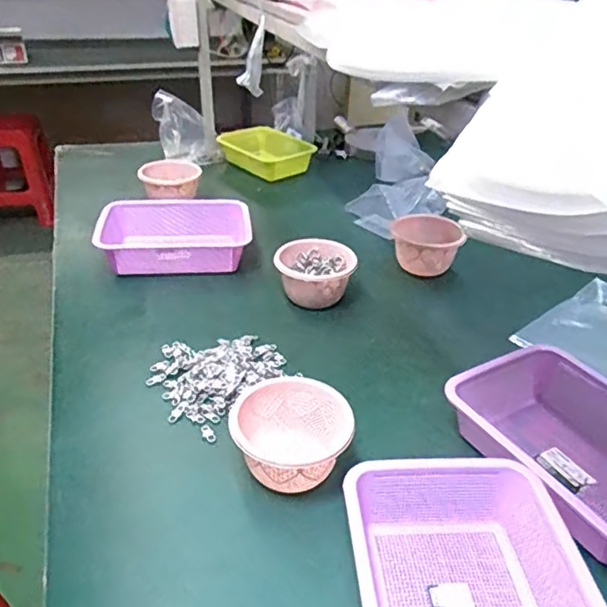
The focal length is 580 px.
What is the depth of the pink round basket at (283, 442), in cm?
73.3
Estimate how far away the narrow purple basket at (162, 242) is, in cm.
117.8
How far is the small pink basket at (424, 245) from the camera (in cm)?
122.0
